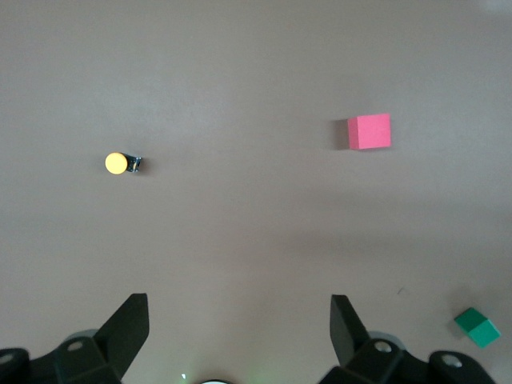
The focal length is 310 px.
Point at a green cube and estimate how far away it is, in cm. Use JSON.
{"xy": [481, 330], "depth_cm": 63.6}
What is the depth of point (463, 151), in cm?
62.5
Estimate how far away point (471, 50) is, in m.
0.595
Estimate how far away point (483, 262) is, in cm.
66.3
